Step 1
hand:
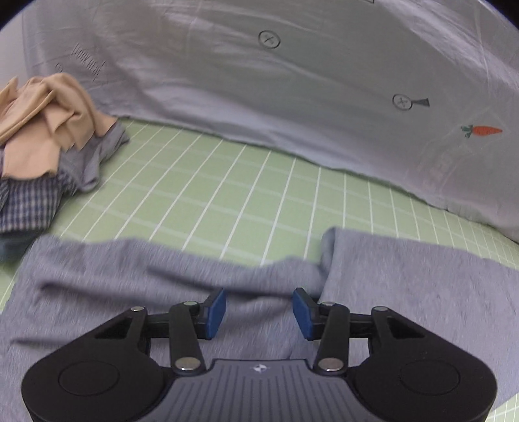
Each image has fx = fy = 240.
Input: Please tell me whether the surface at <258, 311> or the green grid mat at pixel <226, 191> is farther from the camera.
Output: green grid mat at pixel <226, 191>
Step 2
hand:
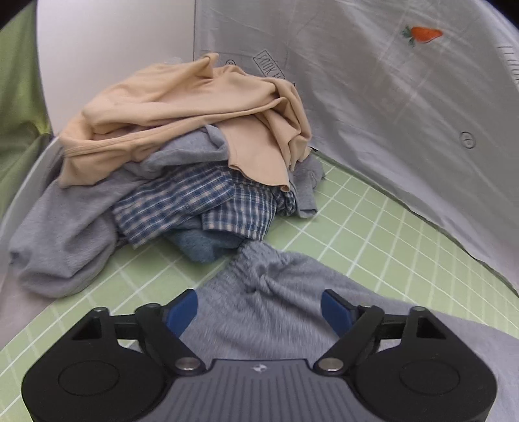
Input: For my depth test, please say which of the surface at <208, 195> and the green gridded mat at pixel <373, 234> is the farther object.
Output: green gridded mat at pixel <373, 234>
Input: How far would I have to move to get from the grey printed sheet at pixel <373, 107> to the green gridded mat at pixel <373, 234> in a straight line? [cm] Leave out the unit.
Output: 22.6
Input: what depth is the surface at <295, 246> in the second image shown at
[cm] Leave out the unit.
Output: 28.2
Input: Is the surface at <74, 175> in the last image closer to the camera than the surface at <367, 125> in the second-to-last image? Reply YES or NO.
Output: YES
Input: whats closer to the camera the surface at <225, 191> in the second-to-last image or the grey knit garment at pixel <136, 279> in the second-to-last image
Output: grey knit garment at pixel <136, 279> in the second-to-last image
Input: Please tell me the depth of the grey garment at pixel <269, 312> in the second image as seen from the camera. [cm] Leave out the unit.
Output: 20.4
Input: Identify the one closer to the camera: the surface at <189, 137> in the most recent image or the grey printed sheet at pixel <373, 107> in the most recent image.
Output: surface at <189, 137> in the most recent image
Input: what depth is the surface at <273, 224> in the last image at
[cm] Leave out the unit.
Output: 30.2
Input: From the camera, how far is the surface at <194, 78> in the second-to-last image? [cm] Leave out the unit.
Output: 31.5
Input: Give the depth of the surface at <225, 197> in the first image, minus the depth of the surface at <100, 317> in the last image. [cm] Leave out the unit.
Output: 19.2
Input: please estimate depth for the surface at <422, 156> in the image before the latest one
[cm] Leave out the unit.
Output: 28.9
